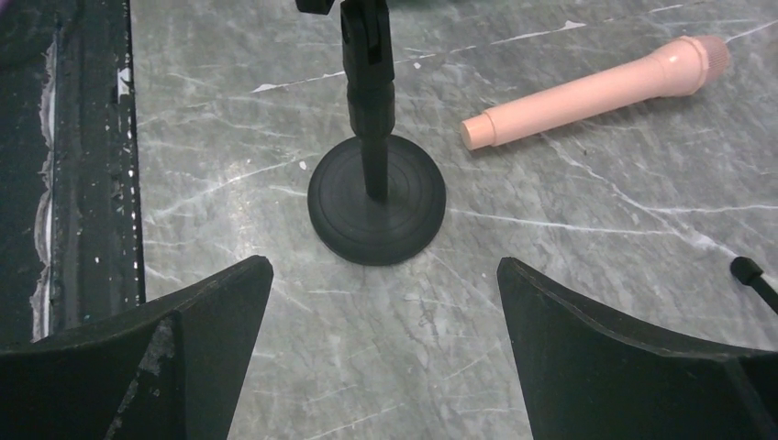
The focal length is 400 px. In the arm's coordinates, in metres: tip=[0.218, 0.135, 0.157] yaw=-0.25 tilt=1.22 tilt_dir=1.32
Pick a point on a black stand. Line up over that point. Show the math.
Black stand: pixel (376, 190)
Where the gripper would land: (385, 315)
Offset right in the picture ≈ -0.006 m
Offset up in the picture ≈ 0.085 m
Picture right, in the arm's axes = (cos(yaw), sin(yaw)) = (cos(-0.25), sin(-0.25)) = (0.969, -0.247)
Picture up, in the arm's axes = (-sin(yaw), cos(yaw)) = (0.247, 0.969)
Move = offset right * picture right + offset up * picture up = -0.006 * (0.969, -0.247) + 0.085 * (0.247, 0.969) = (0.015, 0.084) m
Goal = tip + move = (0.218, 0.135) + (0.015, 0.084) = (0.233, 0.219) m
Length of the move = sqrt(0.015^2 + 0.084^2) = 0.085 m
Already lined up (within 0.02 m)? 0.085 >= 0.02, so no
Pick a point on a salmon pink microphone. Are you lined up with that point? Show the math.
Salmon pink microphone: pixel (687, 63)
Where the gripper would land: (385, 315)
Offset right in the picture ≈ 0.248 m
Offset up in the picture ≈ 0.198 m
Picture right, in the arm's axes = (cos(yaw), sin(yaw)) = (cos(-0.25), sin(-0.25)) = (0.969, -0.247)
Picture up, in the arm's axes = (-sin(yaw), cos(yaw)) = (0.247, 0.969)
Move = offset right * picture right + offset up * picture up = 0.248 * (0.969, -0.247) + 0.198 * (0.247, 0.969) = (0.289, 0.131) m
Goal = tip + move = (0.218, 0.135) + (0.289, 0.131) = (0.507, 0.266) m
Length of the move = sqrt(0.289^2 + 0.131^2) = 0.317 m
Lined up (within 0.02 m)? 0.317 >= 0.02, so no
